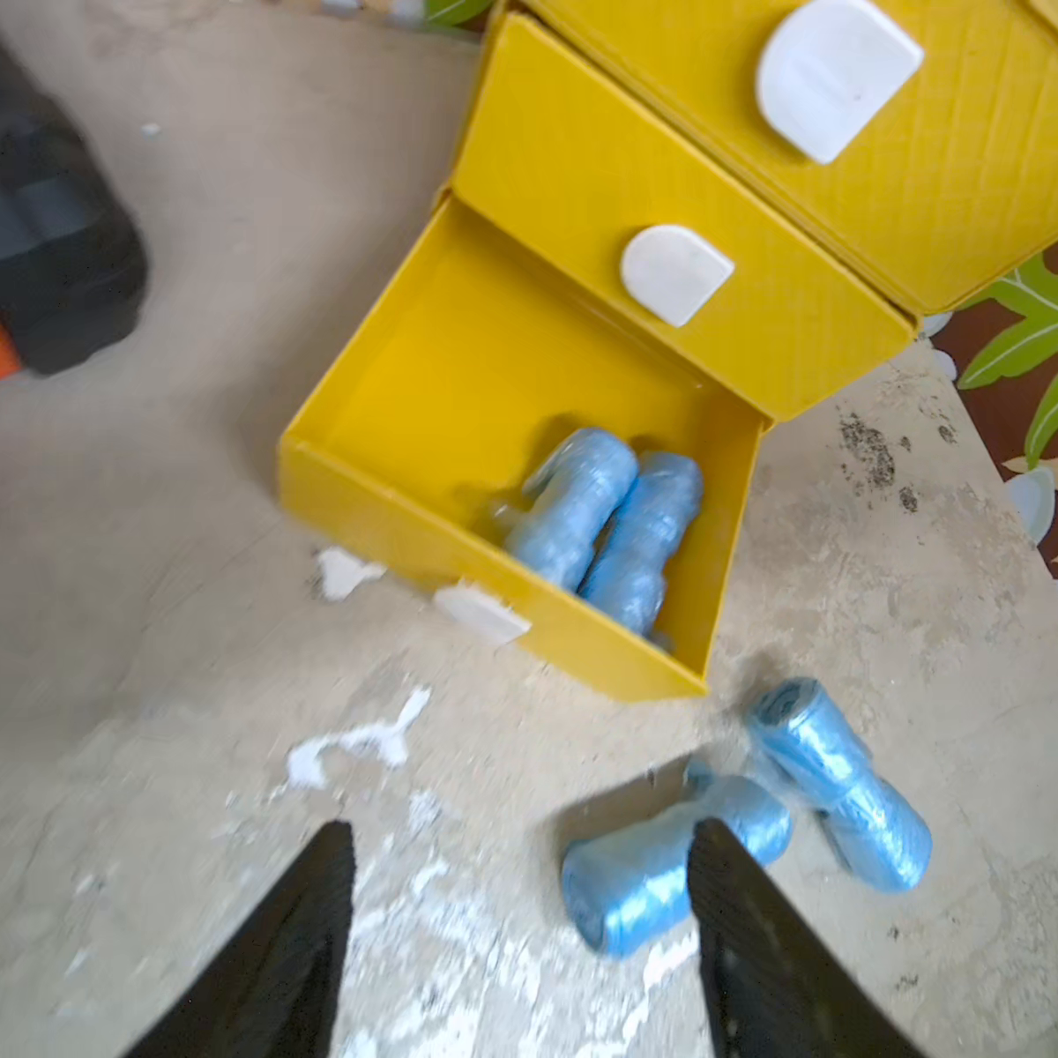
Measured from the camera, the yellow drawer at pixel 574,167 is nine inches away.
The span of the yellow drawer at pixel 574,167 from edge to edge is three inches.
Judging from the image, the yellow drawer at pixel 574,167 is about seven inches long.
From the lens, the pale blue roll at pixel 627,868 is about nine inches away.
